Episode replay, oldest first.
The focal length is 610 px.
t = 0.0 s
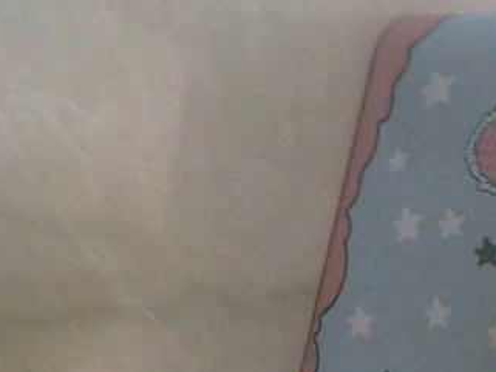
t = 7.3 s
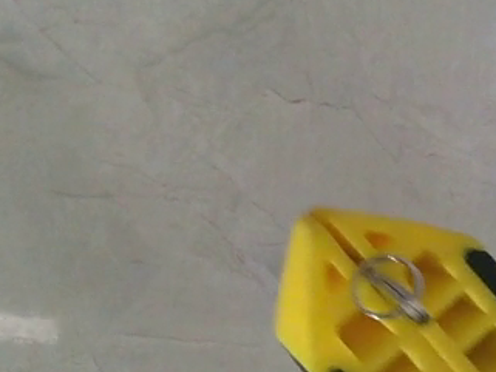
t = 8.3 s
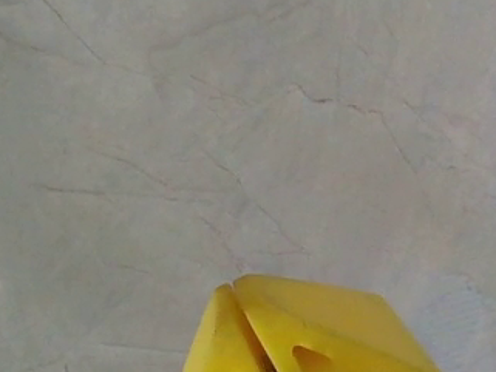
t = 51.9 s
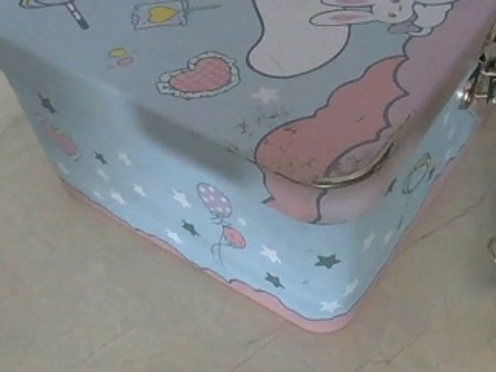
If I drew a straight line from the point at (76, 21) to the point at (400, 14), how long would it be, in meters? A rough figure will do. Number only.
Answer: 0.09
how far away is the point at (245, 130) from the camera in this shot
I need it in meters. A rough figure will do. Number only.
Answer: 0.14
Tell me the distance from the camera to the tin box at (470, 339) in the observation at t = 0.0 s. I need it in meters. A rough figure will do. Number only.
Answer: 0.10
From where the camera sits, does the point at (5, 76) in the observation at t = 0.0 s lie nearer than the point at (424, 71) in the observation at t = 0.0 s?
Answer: yes
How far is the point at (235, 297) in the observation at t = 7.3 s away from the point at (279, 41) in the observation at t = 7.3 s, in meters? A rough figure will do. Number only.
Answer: 0.14
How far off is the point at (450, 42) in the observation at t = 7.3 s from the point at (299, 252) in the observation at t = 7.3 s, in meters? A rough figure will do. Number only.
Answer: 0.30
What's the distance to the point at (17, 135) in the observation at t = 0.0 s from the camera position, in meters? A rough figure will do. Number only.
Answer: 0.09
